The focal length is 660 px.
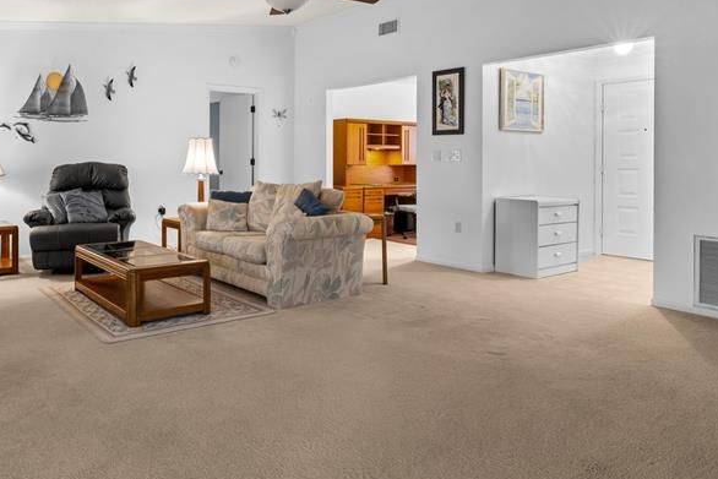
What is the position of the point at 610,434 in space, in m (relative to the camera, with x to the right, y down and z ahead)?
(0.93, 0.74, 2.67)

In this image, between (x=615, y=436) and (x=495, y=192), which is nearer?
(x=615, y=436)

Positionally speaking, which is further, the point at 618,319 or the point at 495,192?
the point at 495,192

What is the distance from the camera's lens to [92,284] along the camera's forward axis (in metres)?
4.97

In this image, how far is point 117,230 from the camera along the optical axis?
6034 millimetres

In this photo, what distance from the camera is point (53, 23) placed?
22.6 ft

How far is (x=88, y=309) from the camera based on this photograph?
4.38 metres

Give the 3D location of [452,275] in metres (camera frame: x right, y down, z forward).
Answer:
(0.82, 0.33, 6.25)

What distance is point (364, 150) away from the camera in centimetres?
927

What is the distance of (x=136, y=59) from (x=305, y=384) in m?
5.61

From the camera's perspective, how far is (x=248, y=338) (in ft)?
12.6

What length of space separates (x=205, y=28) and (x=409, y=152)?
3.71 m

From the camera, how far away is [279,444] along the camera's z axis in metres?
2.41

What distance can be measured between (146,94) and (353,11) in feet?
8.31

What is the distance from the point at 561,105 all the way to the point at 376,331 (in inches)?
164

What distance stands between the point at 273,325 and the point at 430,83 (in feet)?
11.4

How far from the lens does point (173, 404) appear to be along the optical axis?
274cm

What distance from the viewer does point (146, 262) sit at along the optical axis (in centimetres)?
418

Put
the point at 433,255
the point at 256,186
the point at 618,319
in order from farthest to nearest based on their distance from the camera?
1. the point at 433,255
2. the point at 256,186
3. the point at 618,319

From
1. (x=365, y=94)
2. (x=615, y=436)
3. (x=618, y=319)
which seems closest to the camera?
(x=615, y=436)

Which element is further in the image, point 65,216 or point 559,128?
point 559,128

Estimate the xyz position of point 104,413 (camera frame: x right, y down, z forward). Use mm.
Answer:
(-1049, 720, 2602)

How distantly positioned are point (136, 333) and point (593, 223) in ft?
18.0
